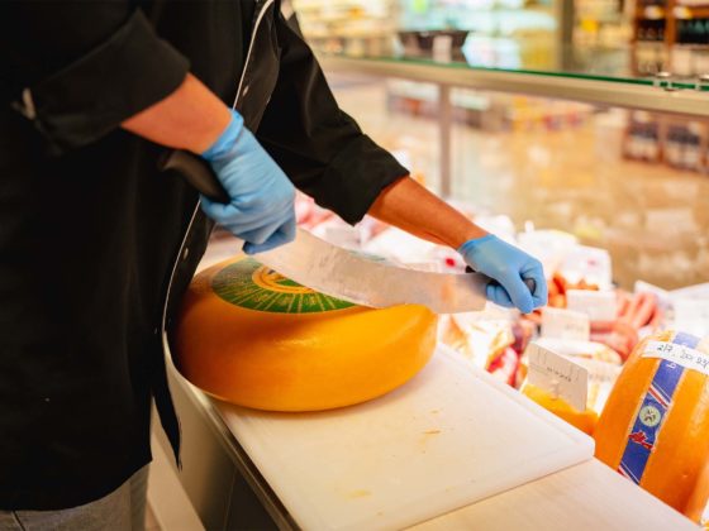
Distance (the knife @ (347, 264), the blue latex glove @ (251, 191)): 0.27 meters.
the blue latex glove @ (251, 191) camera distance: 1.39 meters.
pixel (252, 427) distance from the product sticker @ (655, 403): 0.55 meters.
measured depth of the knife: 1.62 meters.
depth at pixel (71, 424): 1.46 meters.
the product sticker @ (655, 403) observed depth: 1.60 meters.
